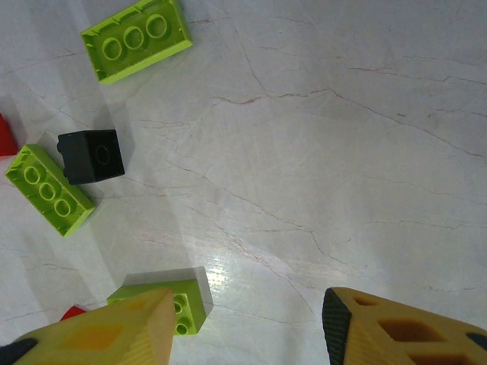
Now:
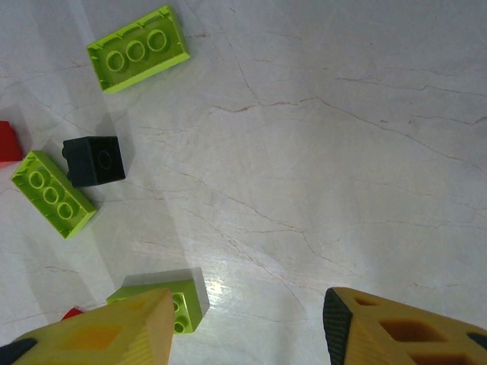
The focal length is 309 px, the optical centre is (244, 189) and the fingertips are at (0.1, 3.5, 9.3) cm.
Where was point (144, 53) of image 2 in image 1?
[143, 40]
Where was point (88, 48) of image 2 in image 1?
[82, 34]
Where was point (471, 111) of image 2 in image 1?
out of view
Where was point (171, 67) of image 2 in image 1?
[172, 56]
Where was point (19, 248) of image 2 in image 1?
[16, 245]
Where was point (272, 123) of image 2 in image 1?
[280, 116]
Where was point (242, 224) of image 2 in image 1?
[248, 222]
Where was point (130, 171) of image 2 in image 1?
[130, 166]
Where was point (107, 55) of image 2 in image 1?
[104, 42]
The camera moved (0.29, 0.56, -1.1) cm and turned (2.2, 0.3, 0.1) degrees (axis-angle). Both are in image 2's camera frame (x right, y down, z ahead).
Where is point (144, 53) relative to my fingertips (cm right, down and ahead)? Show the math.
Same point in image 1: (143, 40)
Lens distortion: small
Corrected for the turn = (143, 40) rotated by (-2.2, -0.3, -0.1) degrees = (143, 54)
Shift in x = 143 - 144 = -1 px, too small to triangulate
Estimated depth ~ 19.3 cm
Right of the camera = (x - centre x) * depth / focal length = (144 - 244) * 19.3 / 309 = -6.2 cm
Down from the camera = (y - centre y) * depth / focal length = (53 - 189) * 19.3 / 309 = -8.5 cm
Offset = (right, down, depth) - fingertips = (-6.2, -8.5, 19.3) - (0.1, 3.5, 9.3) = (-6.3, -12.0, 10.0) cm
Would closing now pinch that exact spot? no
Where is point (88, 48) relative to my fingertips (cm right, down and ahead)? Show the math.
Same point in image 1: (82, 34)
Lens distortion: small
Corrected for the turn = (82, 34) rotated by (-2.2, -0.3, -0.1) degrees = (83, 48)
Shift in x = 83 - 88 = -5 px, too small to triangulate
Estimated depth ~ 20.0 cm
Right of the camera = (x - centre x) * depth / focal length = (88 - 244) * 20.0 / 309 = -10.1 cm
Down from the camera = (y - centre y) * depth / focal length = (48 - 189) * 20.0 / 309 = -9.1 cm
Offset = (right, down, depth) - fingertips = (-10.1, -9.1, 20.0) - (0.1, 3.5, 9.3) = (-10.2, -12.6, 10.7) cm
Would closing now pinch that exact spot? no
